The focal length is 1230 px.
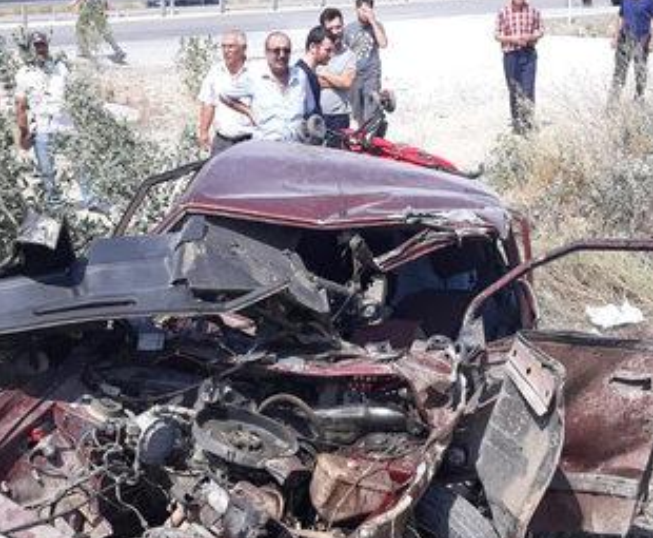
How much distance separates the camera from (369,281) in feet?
16.8

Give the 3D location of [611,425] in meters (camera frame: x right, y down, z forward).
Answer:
(1.07, 0.59, 4.64)

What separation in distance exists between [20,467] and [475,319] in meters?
1.90

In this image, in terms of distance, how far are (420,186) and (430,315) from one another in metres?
0.71

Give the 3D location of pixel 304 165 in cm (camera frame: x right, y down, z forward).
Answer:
(-9, -40, 490)

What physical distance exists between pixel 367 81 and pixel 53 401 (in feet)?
24.9

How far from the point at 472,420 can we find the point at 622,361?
0.71 m

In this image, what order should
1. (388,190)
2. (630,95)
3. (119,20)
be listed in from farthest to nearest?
(119,20) → (630,95) → (388,190)

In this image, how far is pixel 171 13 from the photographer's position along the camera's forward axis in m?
31.2

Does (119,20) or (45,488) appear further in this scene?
(119,20)

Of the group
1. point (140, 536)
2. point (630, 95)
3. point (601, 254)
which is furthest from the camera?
point (630, 95)

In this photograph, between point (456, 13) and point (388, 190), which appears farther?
point (456, 13)

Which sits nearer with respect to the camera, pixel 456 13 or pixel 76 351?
pixel 76 351

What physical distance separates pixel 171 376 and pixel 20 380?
22.4 inches

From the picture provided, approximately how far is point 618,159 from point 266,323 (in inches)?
244

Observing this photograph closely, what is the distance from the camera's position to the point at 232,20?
30.1 metres

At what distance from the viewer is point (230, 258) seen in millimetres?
4327

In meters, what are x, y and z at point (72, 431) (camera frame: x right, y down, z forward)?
(-0.89, 0.57, 4.28)

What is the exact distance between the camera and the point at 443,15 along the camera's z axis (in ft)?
107

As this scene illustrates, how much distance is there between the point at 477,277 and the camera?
5.48 meters

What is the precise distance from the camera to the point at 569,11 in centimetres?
3236

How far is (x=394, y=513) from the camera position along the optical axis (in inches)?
147

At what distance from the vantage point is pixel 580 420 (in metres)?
4.71
